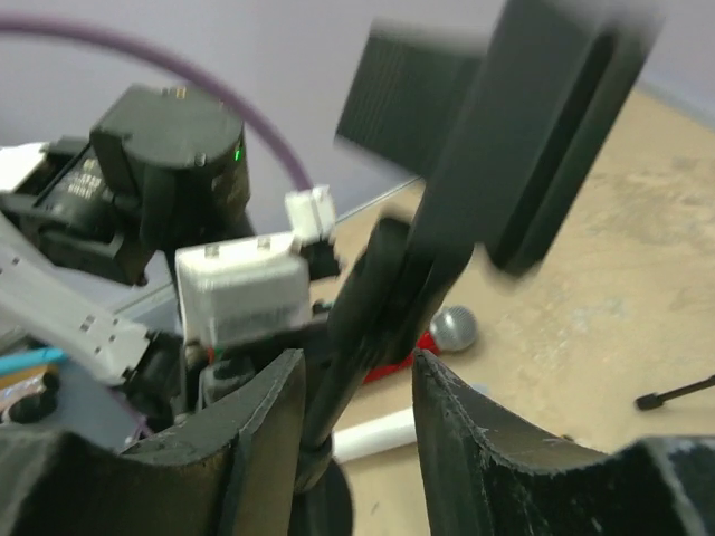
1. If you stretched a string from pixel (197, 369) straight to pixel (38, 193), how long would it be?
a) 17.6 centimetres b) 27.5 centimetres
a)
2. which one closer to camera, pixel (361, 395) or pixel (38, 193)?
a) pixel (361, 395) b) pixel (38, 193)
b)
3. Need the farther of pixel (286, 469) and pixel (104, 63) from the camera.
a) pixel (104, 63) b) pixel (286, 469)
a)
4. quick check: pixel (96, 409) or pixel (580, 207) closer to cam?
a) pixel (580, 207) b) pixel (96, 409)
a)
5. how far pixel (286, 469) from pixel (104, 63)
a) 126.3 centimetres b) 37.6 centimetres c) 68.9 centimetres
c)
